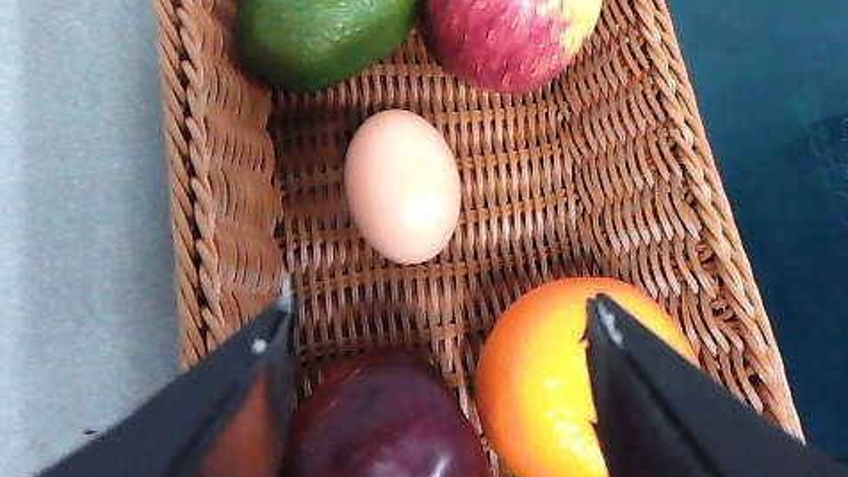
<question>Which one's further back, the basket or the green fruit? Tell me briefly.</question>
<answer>the basket</answer>
